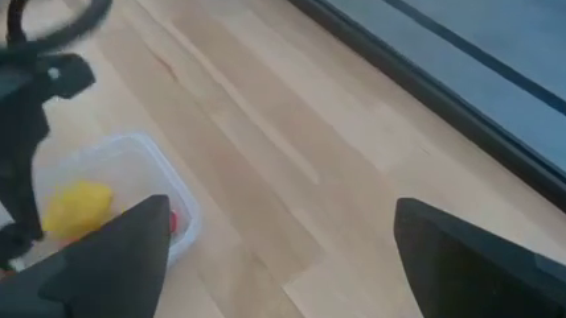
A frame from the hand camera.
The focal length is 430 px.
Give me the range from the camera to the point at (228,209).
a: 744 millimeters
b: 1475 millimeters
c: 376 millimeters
c
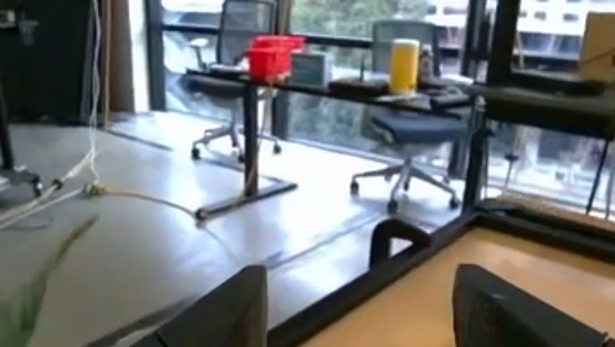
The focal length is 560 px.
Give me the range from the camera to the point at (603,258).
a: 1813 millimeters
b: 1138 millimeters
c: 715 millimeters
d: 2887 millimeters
c
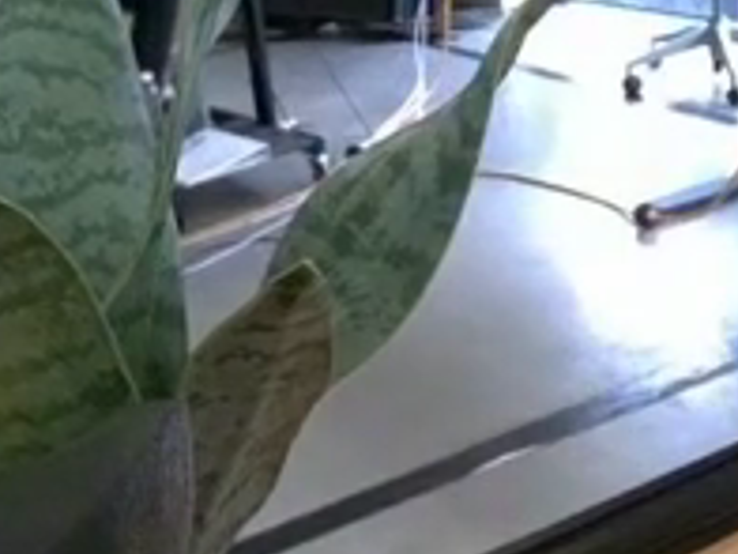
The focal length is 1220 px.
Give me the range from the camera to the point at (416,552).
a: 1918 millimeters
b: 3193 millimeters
a
